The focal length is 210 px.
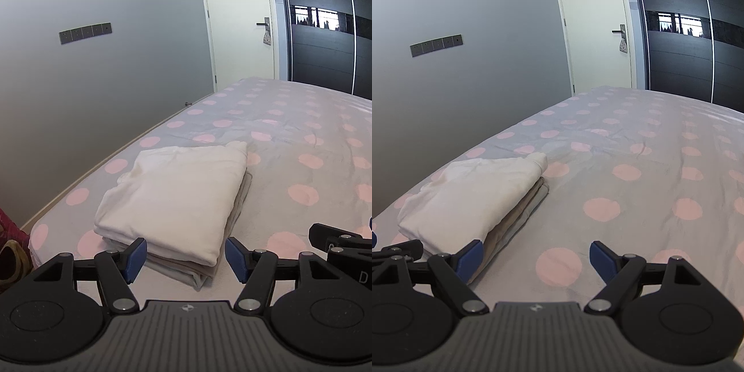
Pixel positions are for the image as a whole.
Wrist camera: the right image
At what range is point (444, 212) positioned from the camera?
349 millimetres

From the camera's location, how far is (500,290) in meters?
0.294

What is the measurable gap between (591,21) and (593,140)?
2243 mm

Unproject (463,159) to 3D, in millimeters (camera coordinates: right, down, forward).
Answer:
(-324, -94, 687)

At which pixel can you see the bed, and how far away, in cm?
(641, 172), 51.8 cm

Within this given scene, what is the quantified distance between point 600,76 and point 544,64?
0.731 metres

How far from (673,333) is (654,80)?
2.659m

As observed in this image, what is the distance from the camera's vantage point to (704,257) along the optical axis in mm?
292

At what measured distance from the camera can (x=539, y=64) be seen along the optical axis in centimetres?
203.3

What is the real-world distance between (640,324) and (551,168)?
0.524m

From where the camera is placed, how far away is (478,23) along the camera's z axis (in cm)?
129.3

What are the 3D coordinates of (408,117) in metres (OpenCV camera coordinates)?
(-0.991, -0.475, 1.133)

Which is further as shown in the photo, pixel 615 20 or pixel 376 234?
pixel 615 20

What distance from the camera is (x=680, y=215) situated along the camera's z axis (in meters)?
0.382

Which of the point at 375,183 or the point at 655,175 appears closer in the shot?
the point at 655,175

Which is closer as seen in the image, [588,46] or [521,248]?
[521,248]

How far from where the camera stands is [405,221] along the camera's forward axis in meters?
0.344

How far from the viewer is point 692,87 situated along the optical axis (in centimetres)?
187.4
